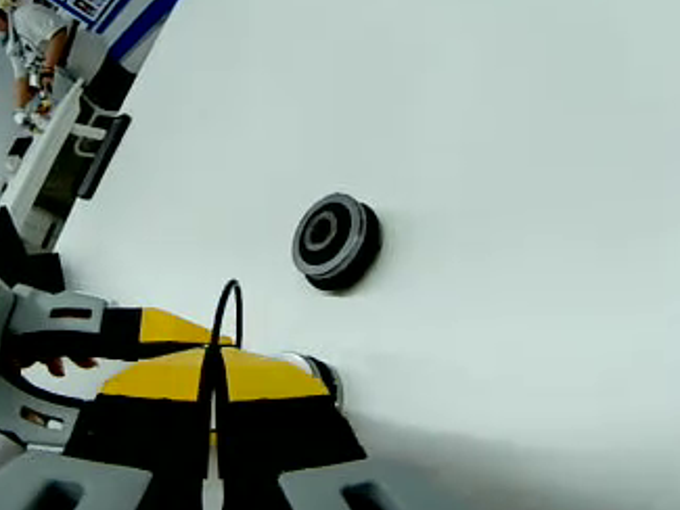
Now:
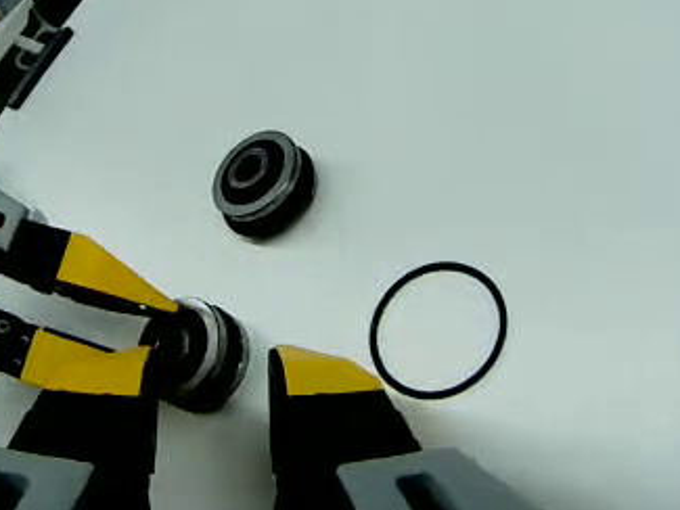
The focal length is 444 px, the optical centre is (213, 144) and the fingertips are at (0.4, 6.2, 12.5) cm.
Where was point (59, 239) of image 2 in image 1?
[135, 315]
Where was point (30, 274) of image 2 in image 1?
[119, 350]
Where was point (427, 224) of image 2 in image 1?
[483, 253]
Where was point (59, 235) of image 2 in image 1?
[134, 312]
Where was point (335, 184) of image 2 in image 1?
[400, 232]
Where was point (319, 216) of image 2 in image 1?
[389, 263]
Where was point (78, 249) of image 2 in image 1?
[153, 319]
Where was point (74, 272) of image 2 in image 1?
[153, 335]
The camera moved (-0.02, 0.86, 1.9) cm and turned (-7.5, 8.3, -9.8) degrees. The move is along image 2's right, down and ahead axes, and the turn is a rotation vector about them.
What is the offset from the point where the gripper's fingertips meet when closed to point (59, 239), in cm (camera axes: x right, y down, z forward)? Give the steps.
Same point in image 1: (135, 315)
Lens distortion: too large to triangulate
Depth by eye ~ 15.6 cm
Right of the camera ~ -5.7 cm
Down from the camera ~ 3.5 cm
From the fingertips = (right, down, depth) - fingertips = (-5.7, 3.5, 15.6) - (0.4, 6.2, 12.5) = (-6.1, -2.7, 3.1) cm
Between the fingers? no
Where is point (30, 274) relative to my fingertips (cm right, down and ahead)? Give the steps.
Same point in image 1: (119, 350)
Lens distortion: too large to triangulate
Depth by eye ~ 15.0 cm
Right of the camera ~ -6.8 cm
Down from the camera ~ 4.9 cm
From the fingertips = (right, down, depth) - fingertips = (-6.8, 4.9, 15.0) - (0.4, 6.2, 12.5) = (-7.2, -1.3, 2.5) cm
Between the fingers? no
